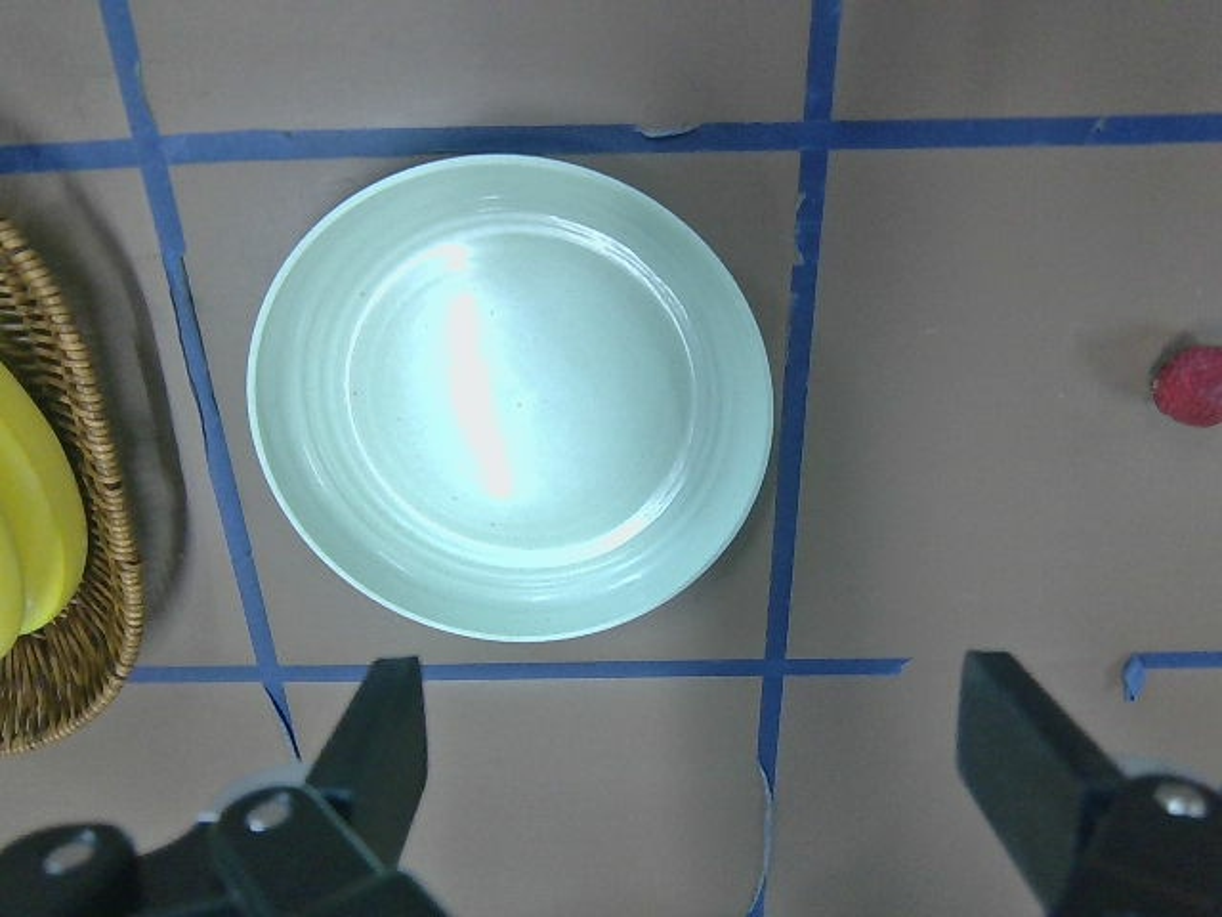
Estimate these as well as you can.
Measure the width of the plate @ (510, 383) from the image. A rough figure will do.
I'd put it at 194 mm.

what depth is the plate @ (510, 383) at
A rough figure will do.
It's about 347 mm away.

